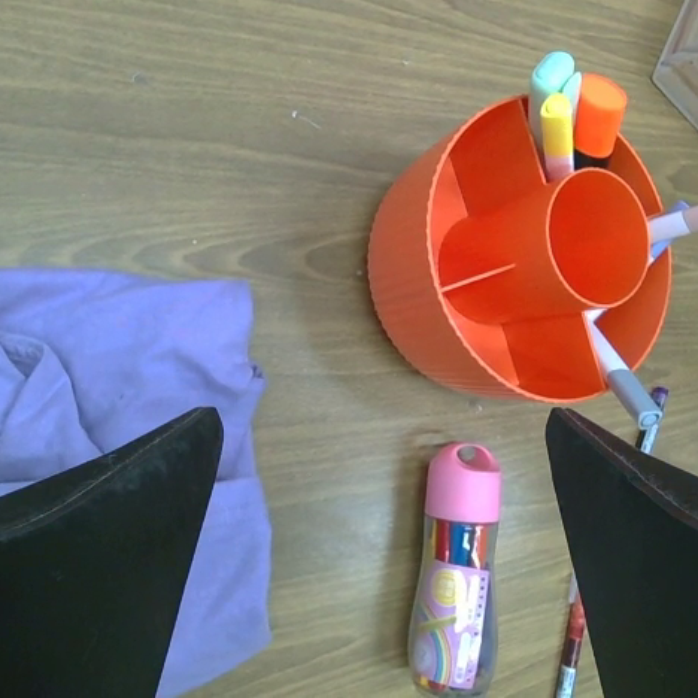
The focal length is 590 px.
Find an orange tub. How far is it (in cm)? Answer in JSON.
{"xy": [489, 257], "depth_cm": 28.4}
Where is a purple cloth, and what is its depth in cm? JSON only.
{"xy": [52, 366], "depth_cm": 24.7}
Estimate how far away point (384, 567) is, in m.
0.336
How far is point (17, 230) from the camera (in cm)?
26.3
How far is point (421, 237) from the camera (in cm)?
25.5
